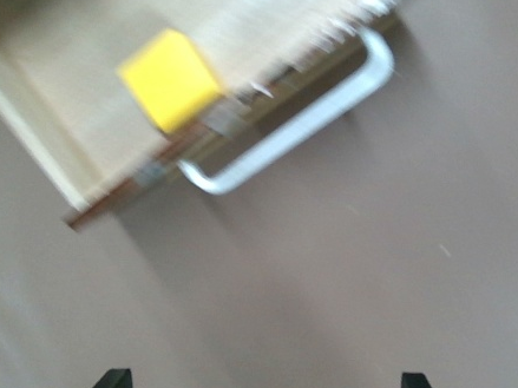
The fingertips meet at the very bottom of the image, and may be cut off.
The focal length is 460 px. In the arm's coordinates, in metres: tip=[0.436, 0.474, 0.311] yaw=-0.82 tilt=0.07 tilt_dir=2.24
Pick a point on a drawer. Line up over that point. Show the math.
Drawer: pixel (40, 21)
Where the gripper would land: (310, 241)
Gap right in the picture ≈ -0.196 m
Gap up in the picture ≈ 0.190 m
Picture right, in the arm's axes = (cos(yaw), sin(yaw)) = (cos(-0.82), sin(-0.82)) = (0.682, -0.731)
Picture up, in the arm's axes = (-sin(yaw), cos(yaw)) = (0.731, 0.682)
Move = gap right × picture right + gap up × picture up = -0.196 × (0.682, -0.731) + 0.190 × (0.731, 0.682) = (0.005, 0.273) m
Goal = tip + move = (0.436, 0.474) + (0.005, 0.273) = (0.441, 0.747) m
Length of the move = √(0.005² + 0.273²) = 0.273 m
Lined up already (within 0.02 m)? 0.273 ≥ 0.02, so no
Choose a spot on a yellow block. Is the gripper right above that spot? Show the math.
Yellow block: pixel (169, 77)
Where the gripper would land: (310, 241)
Gap right in the picture ≈ -0.084 m
Gap up in the picture ≈ 0.137 m
Picture right, in the arm's axes = (cos(yaw), sin(yaw)) = (cos(-0.82), sin(-0.82)) = (0.682, -0.731)
Picture up, in the arm's axes = (-sin(yaw), cos(yaw)) = (0.731, 0.682)
Move = gap right × picture right + gap up × picture up = -0.084 × (0.682, -0.731) + 0.137 × (0.731, 0.682) = (0.043, 0.155) m
Goal = tip + move = (0.436, 0.474) + (0.043, 0.155) = (0.479, 0.629) m
Length of the move = √(0.043² + 0.155²) = 0.161 m
Lined up (within 0.02 m)? 0.161 ≥ 0.02, so no
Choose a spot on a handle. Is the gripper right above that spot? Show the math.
Handle: pixel (375, 71)
Where the gripper would land: (310, 241)
Gap right in the picture ≈ 0.054 m
Gap up in the picture ≈ 0.143 m
Picture right, in the arm's axes = (cos(yaw), sin(yaw)) = (cos(-0.82), sin(-0.82)) = (0.682, -0.731)
Picture up, in the arm's axes = (-sin(yaw), cos(yaw)) = (0.731, 0.682)
Move = gap right × picture right + gap up × picture up = 0.054 × (0.682, -0.731) + 0.143 × (0.731, 0.682) = (0.141, 0.058) m
Goal = tip + move = (0.436, 0.474) + (0.141, 0.058) = (0.577, 0.532) m
Length of the move = √(0.141² + 0.058²) = 0.152 m
Lined up (within 0.02 m)? 0.152 ≥ 0.02, so no
